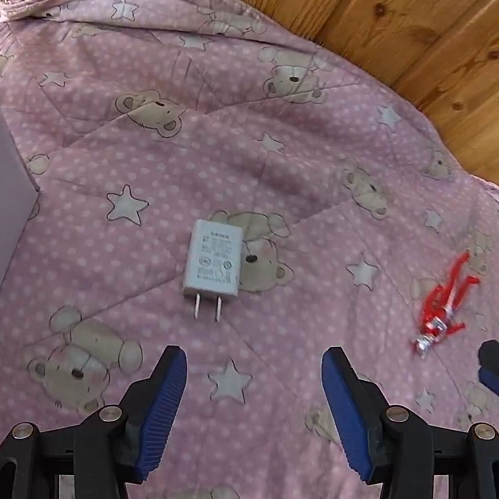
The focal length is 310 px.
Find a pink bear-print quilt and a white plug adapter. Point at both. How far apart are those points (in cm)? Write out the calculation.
Pink bear-print quilt: pixel (158, 105), depth: about 19.2 cm
White plug adapter: pixel (215, 250), depth: about 18.0 cm
Offset in the image plane: about 11.5 cm
Depth offset = 19.2 - 18.0 = 1.2 cm
Distance = sqrt(offset in the image plane^2 + depth offset^2) = sqrt(11.5^2 + 1.2^2) = 11.6 cm
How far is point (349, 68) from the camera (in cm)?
23.0
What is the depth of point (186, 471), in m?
0.158
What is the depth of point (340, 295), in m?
0.220
